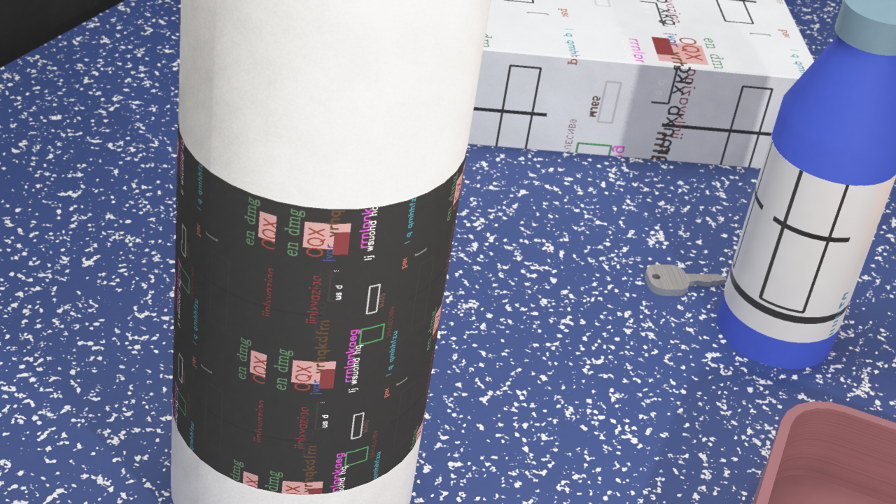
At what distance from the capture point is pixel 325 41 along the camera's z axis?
38.1 centimetres

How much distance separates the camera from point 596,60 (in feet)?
2.345

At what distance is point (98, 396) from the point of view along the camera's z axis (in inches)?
22.12

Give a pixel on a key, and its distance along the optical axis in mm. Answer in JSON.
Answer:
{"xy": [677, 280], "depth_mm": 664}

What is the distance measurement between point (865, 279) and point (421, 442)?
0.250 metres

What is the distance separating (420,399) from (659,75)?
0.957ft

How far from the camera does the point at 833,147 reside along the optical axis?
56.5 cm

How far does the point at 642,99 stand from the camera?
729 mm

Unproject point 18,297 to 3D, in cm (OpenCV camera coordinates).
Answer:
(-17.7, 1.9, 60.3)

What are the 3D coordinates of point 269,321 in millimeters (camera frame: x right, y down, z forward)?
(-53, 21, 438)

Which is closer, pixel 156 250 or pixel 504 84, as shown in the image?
pixel 156 250

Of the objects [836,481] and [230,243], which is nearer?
[230,243]

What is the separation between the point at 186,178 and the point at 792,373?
306mm

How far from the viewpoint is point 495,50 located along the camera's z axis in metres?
0.709

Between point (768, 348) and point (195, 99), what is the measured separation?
0.308 metres

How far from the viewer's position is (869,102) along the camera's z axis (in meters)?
0.558

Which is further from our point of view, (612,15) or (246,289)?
(612,15)

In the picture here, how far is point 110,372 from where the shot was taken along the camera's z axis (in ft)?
1.883
